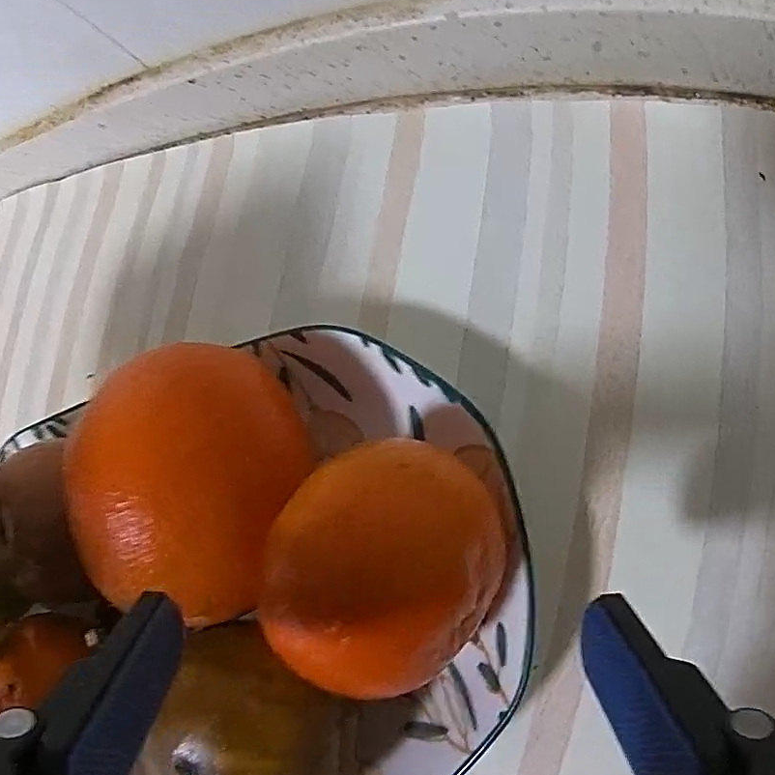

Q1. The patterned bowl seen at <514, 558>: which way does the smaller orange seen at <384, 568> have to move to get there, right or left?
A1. right

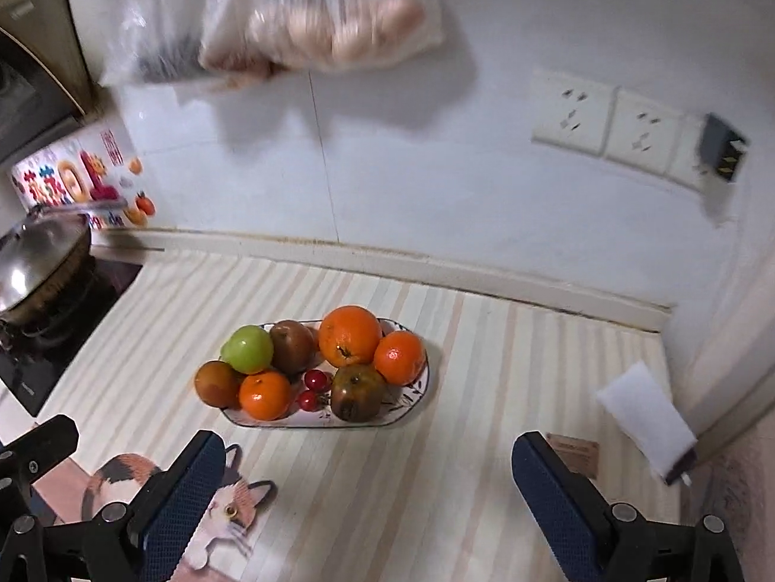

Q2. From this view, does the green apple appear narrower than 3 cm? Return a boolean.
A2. False

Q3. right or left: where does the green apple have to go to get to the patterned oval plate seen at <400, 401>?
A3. right

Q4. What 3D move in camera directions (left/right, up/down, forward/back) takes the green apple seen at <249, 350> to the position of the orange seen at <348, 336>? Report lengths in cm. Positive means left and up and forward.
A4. [-10.8, 1.4, 2.1]

